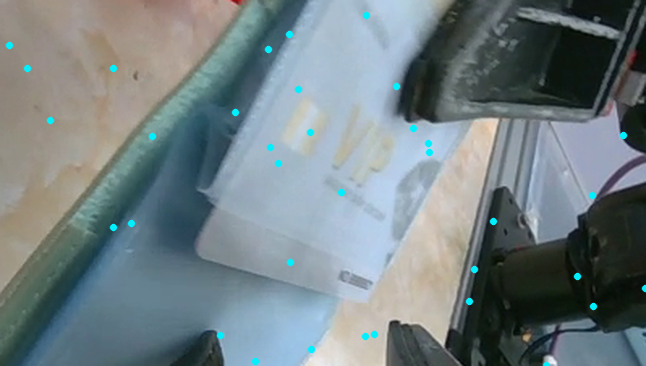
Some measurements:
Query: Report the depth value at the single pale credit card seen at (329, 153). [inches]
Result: Looks like 5.2 inches.
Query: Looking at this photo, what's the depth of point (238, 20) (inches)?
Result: The depth is 4.4 inches.
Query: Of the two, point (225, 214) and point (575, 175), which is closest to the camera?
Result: The closer one is point (225, 214).
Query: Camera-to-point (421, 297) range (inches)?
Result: Maybe 17.8 inches.
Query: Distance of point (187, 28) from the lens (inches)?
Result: The camera is 13.1 inches from point (187, 28).
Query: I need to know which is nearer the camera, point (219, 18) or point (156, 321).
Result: Should be point (156, 321).
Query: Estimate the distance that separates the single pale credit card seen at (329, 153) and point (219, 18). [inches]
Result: Approximately 9.5 inches.
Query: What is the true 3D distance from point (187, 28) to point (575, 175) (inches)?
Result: About 24.5 inches.
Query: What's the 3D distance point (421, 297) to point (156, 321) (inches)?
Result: It comes to 13.7 inches.
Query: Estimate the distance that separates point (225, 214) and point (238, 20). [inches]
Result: ~1.2 inches
